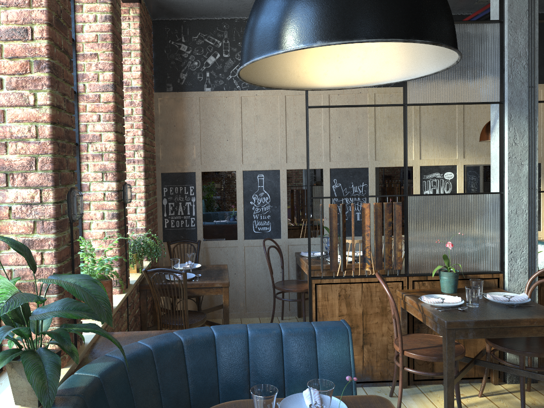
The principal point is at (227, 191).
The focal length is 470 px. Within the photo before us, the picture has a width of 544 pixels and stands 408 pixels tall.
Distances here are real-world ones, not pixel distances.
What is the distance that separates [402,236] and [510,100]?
7.13ft

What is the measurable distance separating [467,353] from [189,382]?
93.0 inches

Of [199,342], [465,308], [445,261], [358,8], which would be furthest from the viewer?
[445,261]

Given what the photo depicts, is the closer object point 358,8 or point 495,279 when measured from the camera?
point 358,8

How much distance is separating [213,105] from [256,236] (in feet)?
4.99

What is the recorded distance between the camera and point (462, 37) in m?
3.44

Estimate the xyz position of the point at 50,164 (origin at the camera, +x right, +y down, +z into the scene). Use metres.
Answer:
(-0.73, -0.11, 1.92)

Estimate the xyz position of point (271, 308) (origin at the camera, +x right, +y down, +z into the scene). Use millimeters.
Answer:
(491, 1303, 5236)

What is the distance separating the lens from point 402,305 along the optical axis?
3.39 m

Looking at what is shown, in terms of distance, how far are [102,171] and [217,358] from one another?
1.49 metres

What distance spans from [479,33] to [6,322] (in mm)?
3571

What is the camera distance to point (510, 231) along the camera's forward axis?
11.3 feet

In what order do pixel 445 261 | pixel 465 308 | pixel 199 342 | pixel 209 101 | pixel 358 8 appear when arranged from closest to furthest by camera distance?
pixel 358 8, pixel 199 342, pixel 465 308, pixel 445 261, pixel 209 101

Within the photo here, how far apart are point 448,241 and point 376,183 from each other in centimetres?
178

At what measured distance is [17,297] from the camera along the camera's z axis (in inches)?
53.1

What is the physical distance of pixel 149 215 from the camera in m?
4.56

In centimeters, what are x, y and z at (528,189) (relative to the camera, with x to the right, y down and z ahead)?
(220, -2, 342)

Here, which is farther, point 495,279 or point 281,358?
point 495,279

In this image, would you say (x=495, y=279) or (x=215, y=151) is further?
(x=215, y=151)

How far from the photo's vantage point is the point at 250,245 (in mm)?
5198

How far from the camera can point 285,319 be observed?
514cm

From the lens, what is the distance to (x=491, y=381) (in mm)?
3479

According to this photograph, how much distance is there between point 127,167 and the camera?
435 cm
